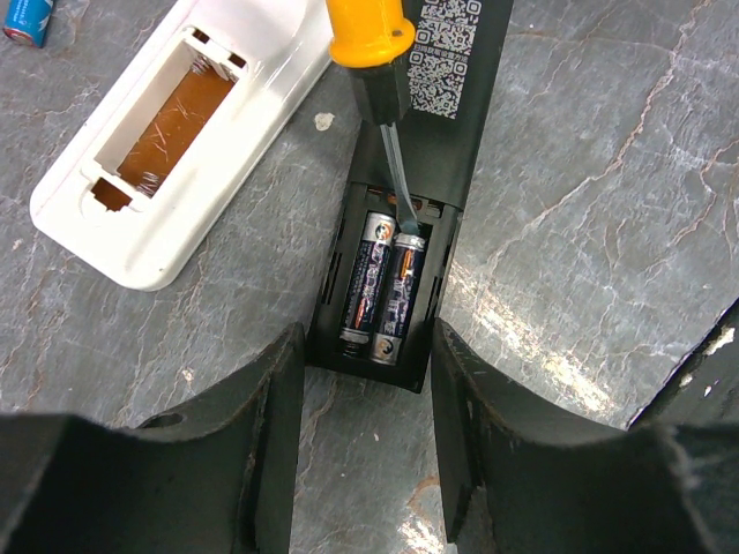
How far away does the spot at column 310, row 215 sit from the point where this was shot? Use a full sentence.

Relative to the camera, the spot at column 310, row 215 sits at a depth of 155 millimetres.

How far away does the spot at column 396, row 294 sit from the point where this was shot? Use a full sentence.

Relative to the camera, the spot at column 396, row 294 sits at a depth of 142 millimetres.

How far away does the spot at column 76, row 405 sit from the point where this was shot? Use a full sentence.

Relative to the camera, the spot at column 76, row 405 sits at a depth of 149 millimetres.

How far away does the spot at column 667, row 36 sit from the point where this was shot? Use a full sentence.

Relative to the camera, the spot at column 667, row 36 sits at a depth of 163 millimetres.

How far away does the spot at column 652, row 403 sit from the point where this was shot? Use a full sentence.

Relative to the camera, the spot at column 652, row 403 sits at a depth of 155 millimetres.

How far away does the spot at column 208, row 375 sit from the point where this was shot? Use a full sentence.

Relative to the camera, the spot at column 208, row 375 sits at a depth of 151 millimetres.

